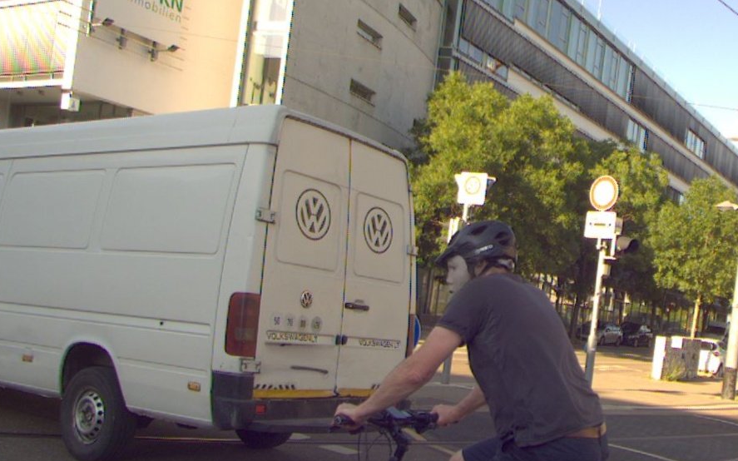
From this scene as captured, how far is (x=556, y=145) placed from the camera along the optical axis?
113ft

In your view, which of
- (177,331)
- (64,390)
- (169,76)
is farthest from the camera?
(169,76)

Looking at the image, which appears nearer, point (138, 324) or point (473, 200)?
point (138, 324)

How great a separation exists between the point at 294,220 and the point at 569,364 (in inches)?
125

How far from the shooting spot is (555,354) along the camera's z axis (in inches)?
94.7

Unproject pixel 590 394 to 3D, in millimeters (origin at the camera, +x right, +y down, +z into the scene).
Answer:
(655, 464, 2342)

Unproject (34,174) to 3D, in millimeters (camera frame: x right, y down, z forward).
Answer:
(-2695, -418, 7288)

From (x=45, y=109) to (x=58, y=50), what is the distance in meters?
6.46

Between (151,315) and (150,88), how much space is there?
2960cm

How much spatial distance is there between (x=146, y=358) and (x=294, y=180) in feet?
5.35

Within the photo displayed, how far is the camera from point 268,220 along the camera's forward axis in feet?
17.8

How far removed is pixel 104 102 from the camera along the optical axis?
3318 centimetres

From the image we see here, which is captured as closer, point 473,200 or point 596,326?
point 596,326

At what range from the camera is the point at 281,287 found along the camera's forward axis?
528cm

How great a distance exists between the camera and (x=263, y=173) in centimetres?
557

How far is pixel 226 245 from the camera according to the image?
556 cm

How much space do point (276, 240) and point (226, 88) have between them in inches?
1283

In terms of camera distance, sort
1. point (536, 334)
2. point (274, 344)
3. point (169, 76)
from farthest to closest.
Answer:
point (169, 76) > point (274, 344) > point (536, 334)

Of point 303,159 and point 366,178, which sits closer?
point 303,159

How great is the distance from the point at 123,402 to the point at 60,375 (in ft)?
2.74

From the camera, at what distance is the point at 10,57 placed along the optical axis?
35.5 m

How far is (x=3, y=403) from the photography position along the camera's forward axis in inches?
346

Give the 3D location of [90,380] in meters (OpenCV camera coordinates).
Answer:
(-2.06, 1.10, 6.49)
